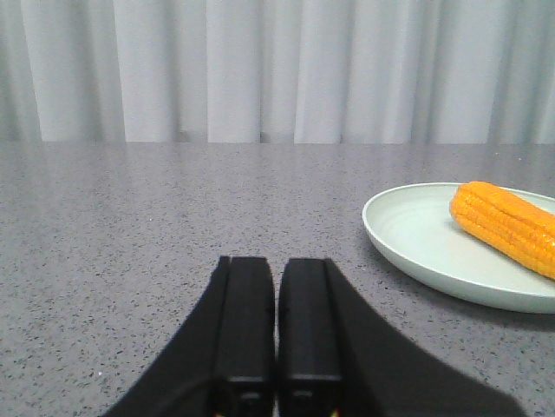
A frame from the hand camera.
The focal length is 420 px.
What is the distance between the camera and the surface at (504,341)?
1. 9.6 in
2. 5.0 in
1
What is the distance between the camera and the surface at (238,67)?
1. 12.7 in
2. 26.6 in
2
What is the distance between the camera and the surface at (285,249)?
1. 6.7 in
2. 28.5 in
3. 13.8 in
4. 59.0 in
3
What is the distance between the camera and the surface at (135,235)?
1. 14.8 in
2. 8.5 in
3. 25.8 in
1
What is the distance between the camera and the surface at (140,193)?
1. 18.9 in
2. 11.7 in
1
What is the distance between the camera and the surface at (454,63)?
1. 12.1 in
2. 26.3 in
2
